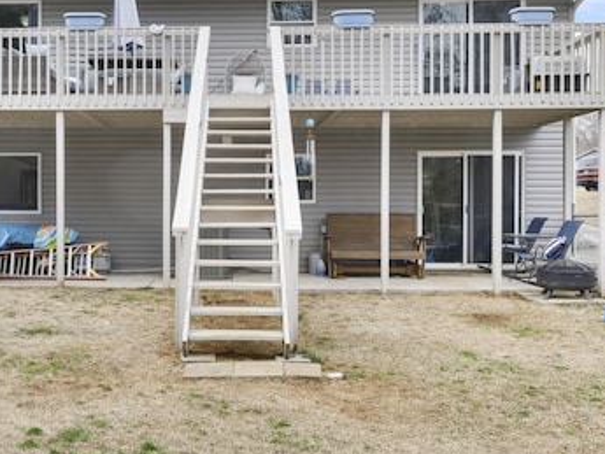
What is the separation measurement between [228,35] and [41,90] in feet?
11.4

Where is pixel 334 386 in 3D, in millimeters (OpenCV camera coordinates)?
(213, 1143, 4983)

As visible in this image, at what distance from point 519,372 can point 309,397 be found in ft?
6.00

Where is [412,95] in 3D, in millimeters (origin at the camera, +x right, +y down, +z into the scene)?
(1433, -1747, 9255)

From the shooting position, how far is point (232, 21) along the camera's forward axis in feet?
36.8

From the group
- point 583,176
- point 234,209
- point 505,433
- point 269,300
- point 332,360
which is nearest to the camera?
point 505,433

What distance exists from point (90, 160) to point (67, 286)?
2757 mm

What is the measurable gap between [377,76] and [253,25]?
2466 millimetres

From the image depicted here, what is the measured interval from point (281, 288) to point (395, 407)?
4.94 ft

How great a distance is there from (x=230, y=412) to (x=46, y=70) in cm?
673

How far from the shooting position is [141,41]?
9.16 meters

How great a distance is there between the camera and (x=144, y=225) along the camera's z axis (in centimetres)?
1122

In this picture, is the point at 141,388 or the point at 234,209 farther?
the point at 234,209

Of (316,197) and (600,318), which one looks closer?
(600,318)

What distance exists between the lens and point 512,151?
1169 centimetres

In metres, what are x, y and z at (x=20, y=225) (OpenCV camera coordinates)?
(-4.66, -0.03, 10.73)

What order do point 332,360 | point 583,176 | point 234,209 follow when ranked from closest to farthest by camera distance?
1. point 332,360
2. point 234,209
3. point 583,176

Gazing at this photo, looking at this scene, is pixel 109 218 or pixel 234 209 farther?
pixel 109 218

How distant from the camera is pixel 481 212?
11.6 metres

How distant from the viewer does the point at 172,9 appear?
11.2 metres

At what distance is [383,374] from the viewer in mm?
5367

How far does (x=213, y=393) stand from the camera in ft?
15.3

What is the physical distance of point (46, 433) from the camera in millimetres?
3769
